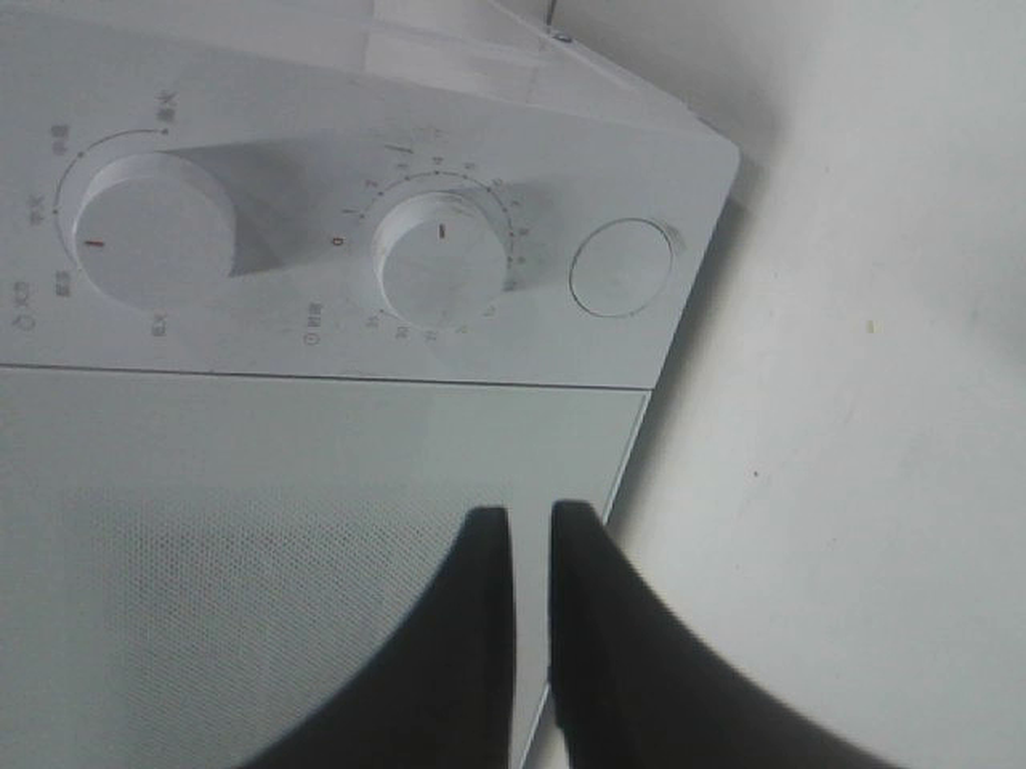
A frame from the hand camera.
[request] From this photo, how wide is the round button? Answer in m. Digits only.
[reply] 0.035
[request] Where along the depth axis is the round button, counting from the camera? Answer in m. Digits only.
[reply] 0.259
